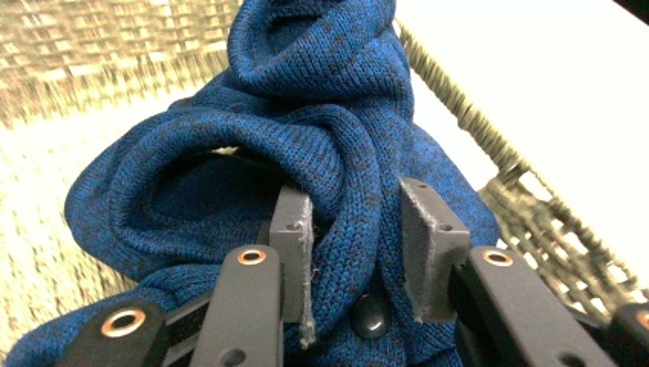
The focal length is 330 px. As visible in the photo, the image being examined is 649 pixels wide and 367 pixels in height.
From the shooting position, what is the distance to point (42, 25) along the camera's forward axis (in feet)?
0.691

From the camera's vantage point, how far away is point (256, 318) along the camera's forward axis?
54 mm

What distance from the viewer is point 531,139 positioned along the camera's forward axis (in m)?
0.325

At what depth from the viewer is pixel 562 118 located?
1.145 ft

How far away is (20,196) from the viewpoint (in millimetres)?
195

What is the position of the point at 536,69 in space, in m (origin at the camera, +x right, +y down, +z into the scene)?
(0.248, -0.134, 0.386)

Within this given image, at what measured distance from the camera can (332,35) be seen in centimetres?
9.2

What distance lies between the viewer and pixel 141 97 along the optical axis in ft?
0.830

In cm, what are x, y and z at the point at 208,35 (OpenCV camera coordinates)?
(-9.4, -12.0, 26.8)

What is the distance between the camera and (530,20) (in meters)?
0.438

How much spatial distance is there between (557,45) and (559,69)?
5.1cm

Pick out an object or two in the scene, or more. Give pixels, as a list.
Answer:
- blue sweater (306, 153)

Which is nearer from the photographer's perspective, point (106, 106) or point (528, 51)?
point (106, 106)

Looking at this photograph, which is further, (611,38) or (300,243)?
(611,38)

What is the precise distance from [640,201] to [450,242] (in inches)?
14.13

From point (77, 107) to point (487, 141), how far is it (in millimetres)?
266

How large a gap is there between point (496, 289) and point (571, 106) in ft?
1.315

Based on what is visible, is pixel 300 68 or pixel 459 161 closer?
pixel 300 68
